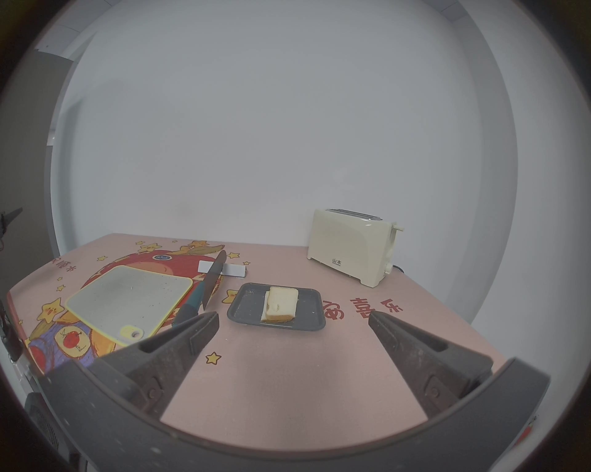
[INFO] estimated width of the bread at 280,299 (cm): 5.3
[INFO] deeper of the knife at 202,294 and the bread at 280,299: bread
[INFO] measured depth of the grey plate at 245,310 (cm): 25.6
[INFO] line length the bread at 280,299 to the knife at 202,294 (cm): 12.9
